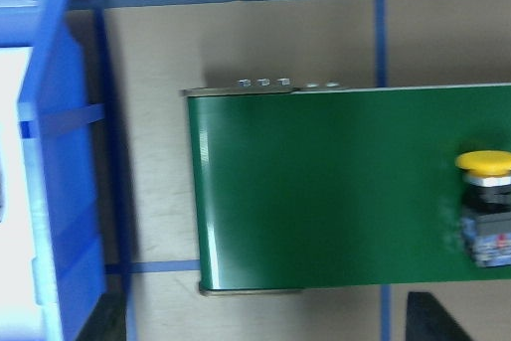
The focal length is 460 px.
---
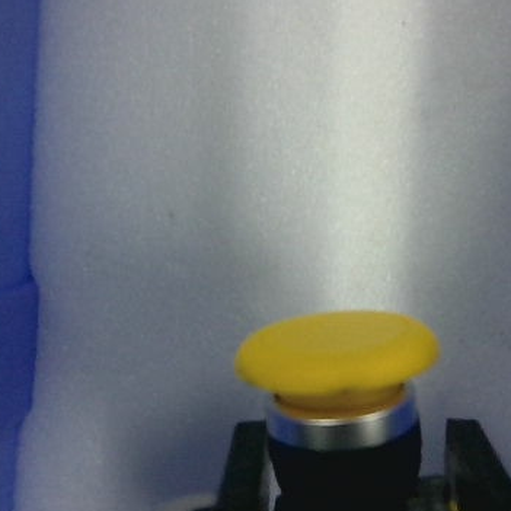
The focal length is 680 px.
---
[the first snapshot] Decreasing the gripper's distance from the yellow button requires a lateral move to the right.
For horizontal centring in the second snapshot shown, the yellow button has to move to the left.
